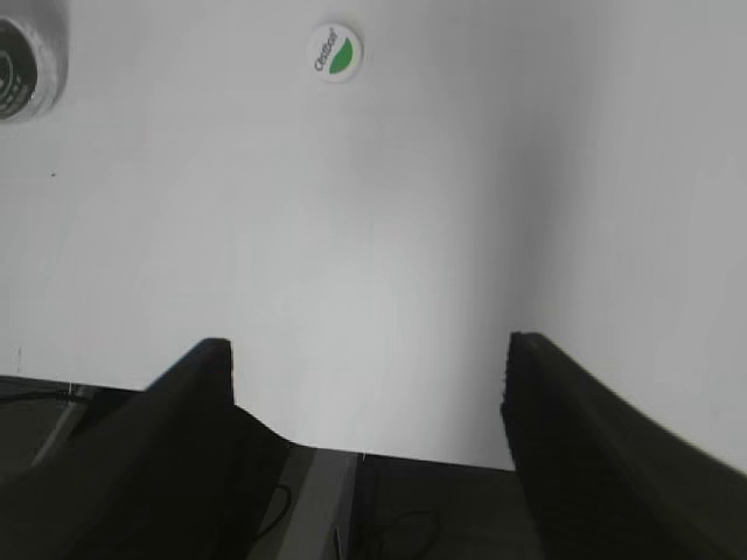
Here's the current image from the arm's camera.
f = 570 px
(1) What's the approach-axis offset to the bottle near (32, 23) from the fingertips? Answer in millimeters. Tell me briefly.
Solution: The along-axis distance from the fingertips to the bottle near (32, 23) works out to 248 mm.
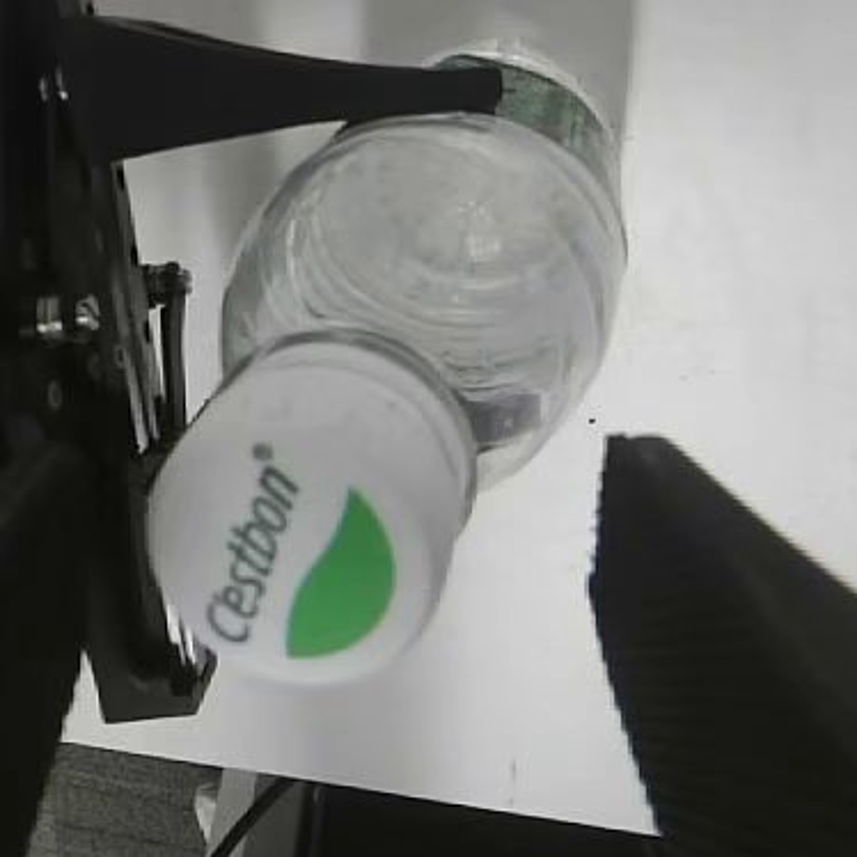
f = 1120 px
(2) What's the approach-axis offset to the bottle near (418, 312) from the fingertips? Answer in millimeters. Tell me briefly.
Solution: The along-axis distance from the fingertips to the bottle near (418, 312) works out to 40 mm.
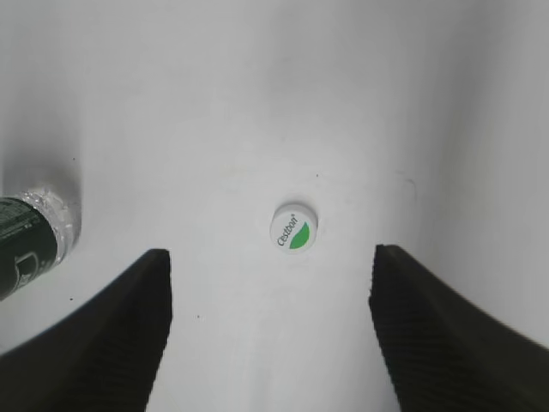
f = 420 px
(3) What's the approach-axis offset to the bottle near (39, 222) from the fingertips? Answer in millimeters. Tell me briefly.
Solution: The along-axis distance from the fingertips to the bottle near (39, 222) works out to 146 mm.
